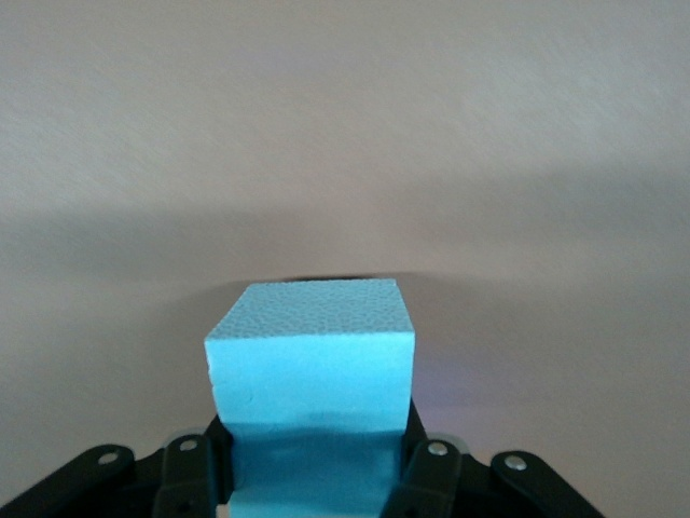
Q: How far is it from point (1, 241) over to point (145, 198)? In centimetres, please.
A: approx. 7.0 centimetres
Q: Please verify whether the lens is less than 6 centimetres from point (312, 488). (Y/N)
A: N
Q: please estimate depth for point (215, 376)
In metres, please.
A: approx. 0.121 metres
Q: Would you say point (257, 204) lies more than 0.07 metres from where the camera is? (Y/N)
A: Y
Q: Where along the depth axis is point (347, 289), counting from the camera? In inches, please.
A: approx. 6.4 inches
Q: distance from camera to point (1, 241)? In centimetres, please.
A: approx. 18.8 centimetres
